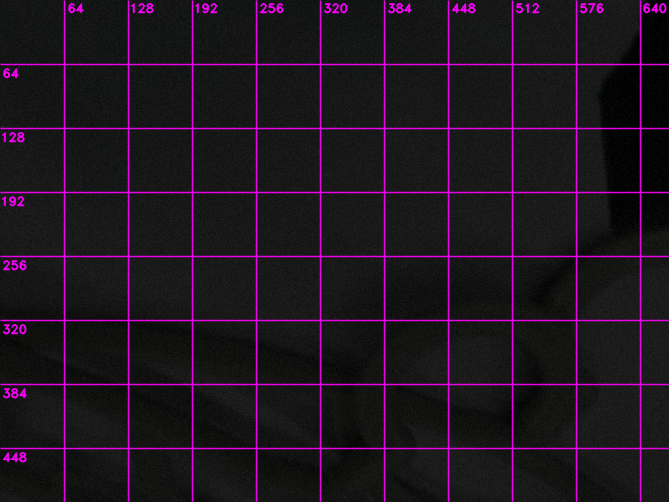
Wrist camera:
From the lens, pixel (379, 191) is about 6.4 in away.
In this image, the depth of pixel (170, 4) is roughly 5.5 in.
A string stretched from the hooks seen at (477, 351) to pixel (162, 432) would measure 3.7 in.
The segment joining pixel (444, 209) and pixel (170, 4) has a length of 3.2 in.
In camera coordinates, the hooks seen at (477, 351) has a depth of 7.5 in.
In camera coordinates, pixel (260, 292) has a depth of 7.1 in.
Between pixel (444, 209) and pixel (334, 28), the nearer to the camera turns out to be pixel (334, 28).
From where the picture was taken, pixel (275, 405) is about 8.0 in away.
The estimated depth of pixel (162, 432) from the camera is 7.3 in.
